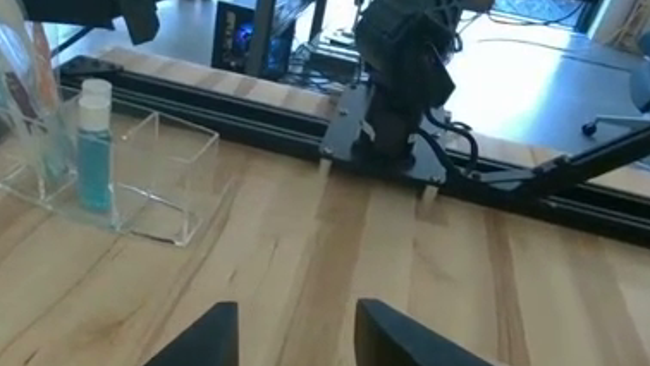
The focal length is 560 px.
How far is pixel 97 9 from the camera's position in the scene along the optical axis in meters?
0.359

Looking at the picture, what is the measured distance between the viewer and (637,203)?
60.5cm

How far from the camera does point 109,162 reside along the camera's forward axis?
413mm

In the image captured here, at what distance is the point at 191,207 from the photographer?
47.3cm

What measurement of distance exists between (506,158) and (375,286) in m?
0.314

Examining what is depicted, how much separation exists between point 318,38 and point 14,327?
2668mm

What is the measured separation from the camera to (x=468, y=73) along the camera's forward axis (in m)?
3.684

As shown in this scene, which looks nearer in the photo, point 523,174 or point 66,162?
point 66,162

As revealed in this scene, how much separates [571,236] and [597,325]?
0.126m

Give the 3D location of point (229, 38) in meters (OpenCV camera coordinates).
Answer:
(-0.410, -0.611, 2.372)

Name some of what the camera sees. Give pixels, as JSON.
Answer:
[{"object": "clear holder", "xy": [102, 162]}]

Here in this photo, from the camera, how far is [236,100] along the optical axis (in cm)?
63.6

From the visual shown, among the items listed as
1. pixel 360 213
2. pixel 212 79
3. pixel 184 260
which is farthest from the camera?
pixel 212 79

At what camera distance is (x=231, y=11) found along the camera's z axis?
2.353 meters

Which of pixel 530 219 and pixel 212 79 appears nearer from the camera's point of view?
pixel 530 219

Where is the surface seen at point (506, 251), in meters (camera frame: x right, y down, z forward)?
(0.159, 0.062, 0.516)

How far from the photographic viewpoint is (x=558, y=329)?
438 mm

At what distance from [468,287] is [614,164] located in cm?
19.3
